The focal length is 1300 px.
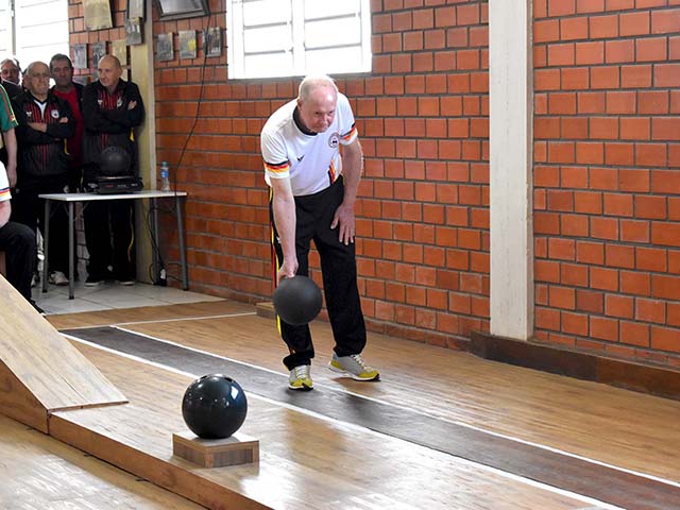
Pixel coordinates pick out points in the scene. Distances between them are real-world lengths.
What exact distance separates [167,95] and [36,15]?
94.8 inches

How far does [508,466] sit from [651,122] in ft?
6.19

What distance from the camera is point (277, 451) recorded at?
4435mm

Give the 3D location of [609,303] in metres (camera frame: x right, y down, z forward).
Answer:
(1.19, 0.21, 5.74)

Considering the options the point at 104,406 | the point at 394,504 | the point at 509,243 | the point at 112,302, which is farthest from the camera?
the point at 112,302

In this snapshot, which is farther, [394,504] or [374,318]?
[374,318]

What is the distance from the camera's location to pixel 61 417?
488cm

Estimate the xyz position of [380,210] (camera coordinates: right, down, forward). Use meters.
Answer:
(0.22, -0.24, 7.12)

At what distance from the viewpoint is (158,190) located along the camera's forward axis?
928 centimetres

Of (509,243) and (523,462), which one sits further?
(509,243)

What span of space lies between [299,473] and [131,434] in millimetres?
786

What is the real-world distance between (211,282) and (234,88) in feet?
4.47

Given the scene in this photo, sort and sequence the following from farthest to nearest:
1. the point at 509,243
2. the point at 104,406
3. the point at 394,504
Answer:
the point at 509,243 → the point at 104,406 → the point at 394,504

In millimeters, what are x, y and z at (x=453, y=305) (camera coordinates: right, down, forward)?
(579, 258, 6645)

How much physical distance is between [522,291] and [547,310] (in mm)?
156

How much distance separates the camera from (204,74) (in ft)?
28.6

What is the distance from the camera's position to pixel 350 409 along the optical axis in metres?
5.21

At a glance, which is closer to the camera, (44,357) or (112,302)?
(44,357)

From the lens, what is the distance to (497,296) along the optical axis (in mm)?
6297

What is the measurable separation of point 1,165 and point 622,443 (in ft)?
14.6

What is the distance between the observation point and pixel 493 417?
504cm

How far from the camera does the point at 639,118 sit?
551cm

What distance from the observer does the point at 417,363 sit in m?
6.22
